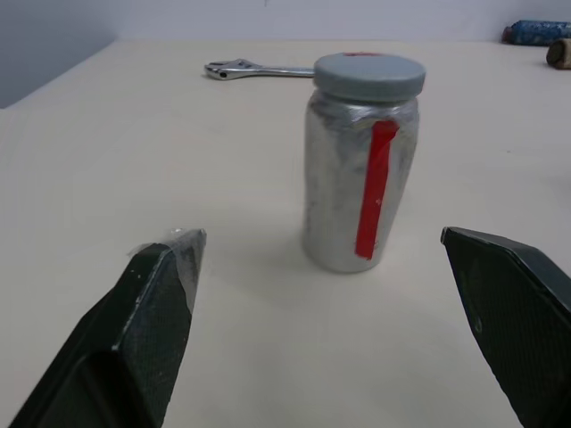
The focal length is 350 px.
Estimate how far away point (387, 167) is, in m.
0.16
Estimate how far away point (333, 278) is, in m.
0.19
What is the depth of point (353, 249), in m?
0.18
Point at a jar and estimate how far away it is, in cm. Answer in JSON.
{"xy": [361, 174], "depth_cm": 16.1}
